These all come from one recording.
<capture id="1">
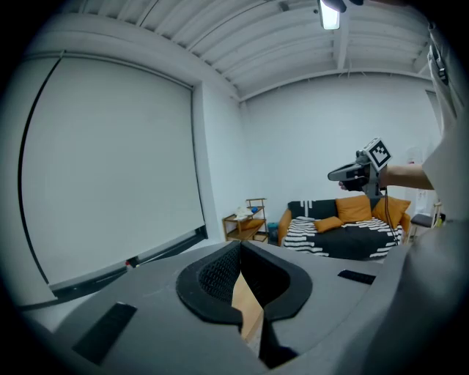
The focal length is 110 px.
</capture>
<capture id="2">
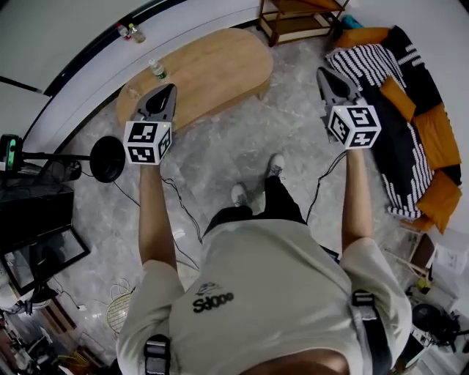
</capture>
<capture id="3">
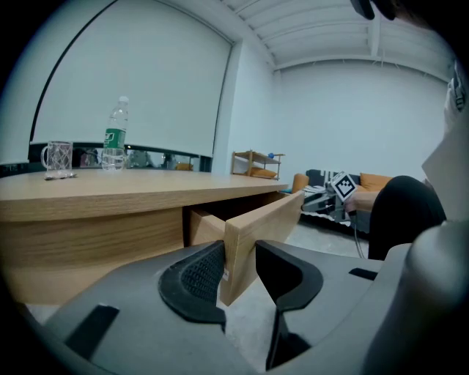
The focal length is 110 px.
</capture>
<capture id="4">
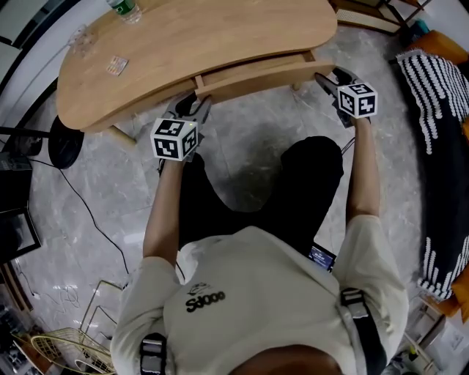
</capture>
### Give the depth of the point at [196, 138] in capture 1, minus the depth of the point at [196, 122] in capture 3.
0.9 feet

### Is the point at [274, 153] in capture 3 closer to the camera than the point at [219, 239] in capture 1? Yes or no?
no

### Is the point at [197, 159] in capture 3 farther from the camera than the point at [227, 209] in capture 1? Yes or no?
no

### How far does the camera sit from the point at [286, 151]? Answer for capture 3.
5.6 feet

